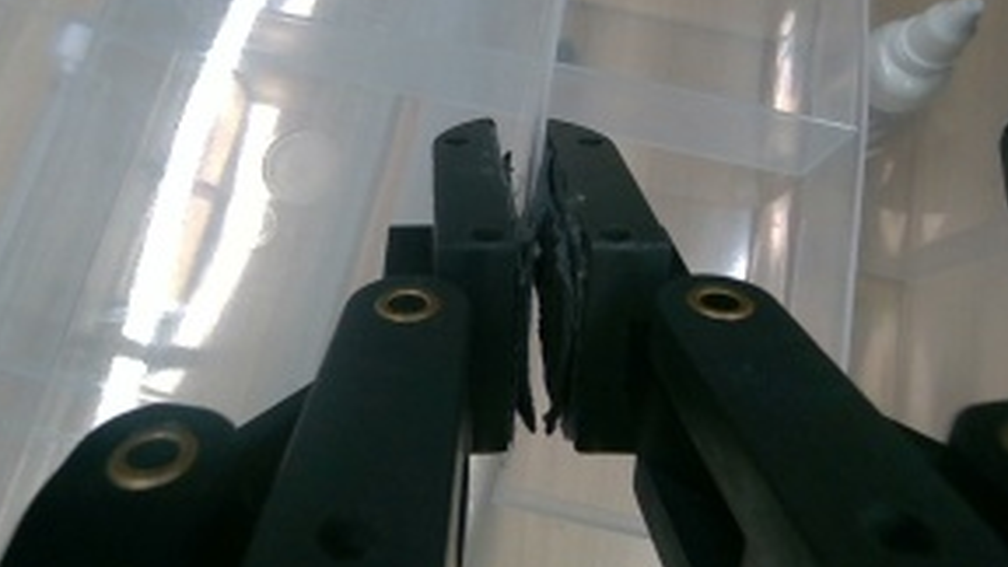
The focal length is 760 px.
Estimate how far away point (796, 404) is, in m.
0.06
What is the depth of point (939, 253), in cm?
29.2
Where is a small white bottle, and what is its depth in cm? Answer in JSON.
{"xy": [922, 50], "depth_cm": 24.4}
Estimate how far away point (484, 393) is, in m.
0.09
